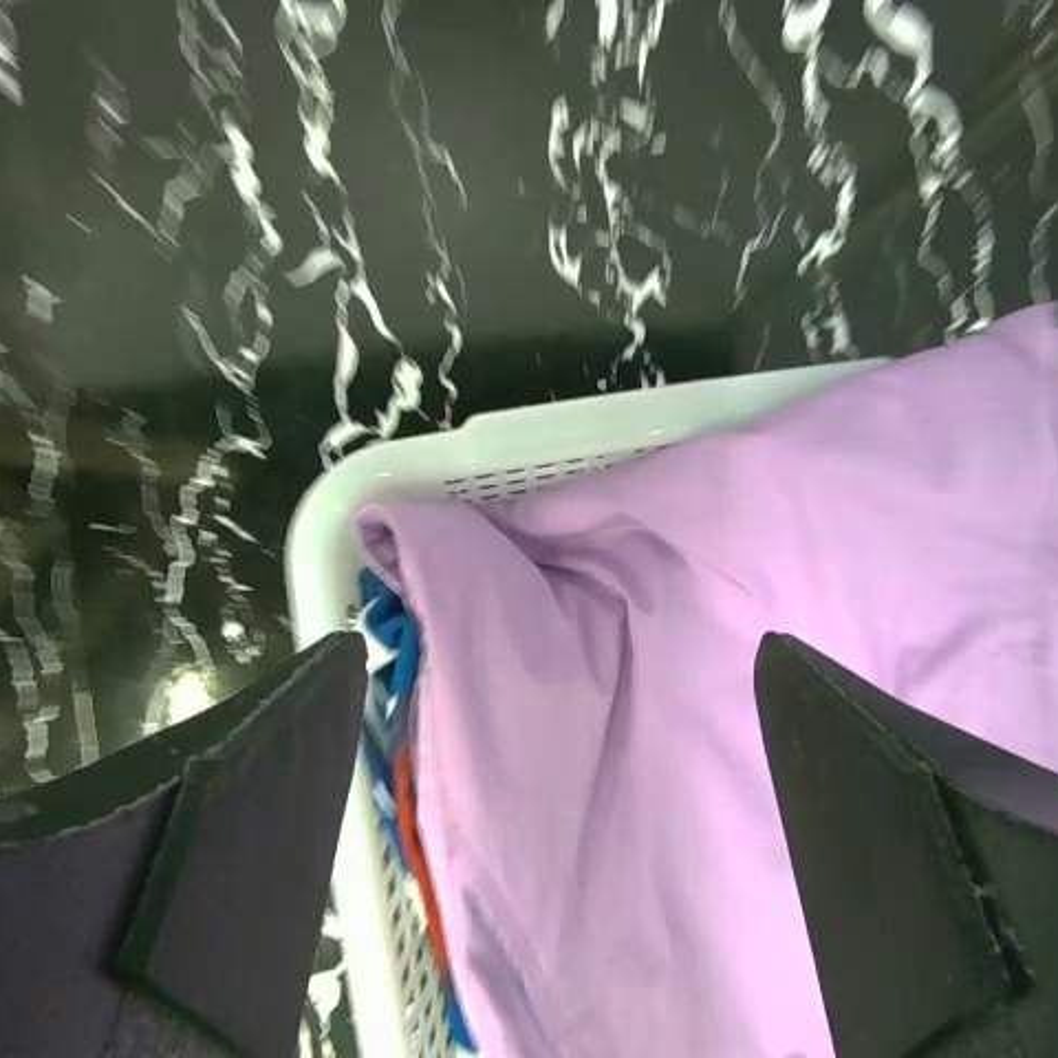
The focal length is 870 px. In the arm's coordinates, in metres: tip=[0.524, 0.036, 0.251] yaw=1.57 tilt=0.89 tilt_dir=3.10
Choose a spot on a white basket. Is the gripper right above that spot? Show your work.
White basket: pixel (503, 452)
Spot straight below the gripper: (542, 606)
Error right in the image: about -0.012 m
Error up in the image: about 0.050 m
Image right, in the arm's axes = (cos(yaw), sin(yaw)) = (cos(1.57), sin(1.57)) = (0.001, 1.000)
Image up, in the arm's axes = (-sin(yaw), cos(yaw)) = (-1.000, 0.001)
Move = error right * image right + error up * image up = -0.012 * (0.001, 1.000) + 0.050 * (-1.000, 0.001) = (-0.050, -0.012) m
Goal = tip + move = (0.524, 0.036) + (-0.050, -0.012) = (0.474, 0.024) m
Distance to move = sqrt((-0.050)^2 + (-0.012)^2) = 0.051 m
Lined up (within 0.02 m)? 0.051 >= 0.02, so no
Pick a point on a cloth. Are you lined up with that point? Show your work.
Cloth: pixel (924, 519)
Spot straight below the gripper: (542, 606)
Error right in the image: about 0.117 m
Error up in the image: about 0.027 m
Image right, in the arm's axes = (cos(yaw), sin(yaw)) = (cos(1.57), sin(1.57)) = (0.001, 1.000)
Image up, in the arm's axes = (-sin(yaw), cos(yaw)) = (-1.000, 0.001)
Move = error right * image right + error up * image up = 0.117 * (0.001, 1.000) + 0.027 * (-1.000, 0.001) = (-0.027, 0.117) m
Goal = tip + move = (0.524, 0.036) + (-0.027, 0.117) = (0.497, 0.153) m
Distance to move = sqrt((-0.027)^2 + 0.117^2) = 0.120 m
Lined up (within 0.02 m)? 0.120 >= 0.02, so no
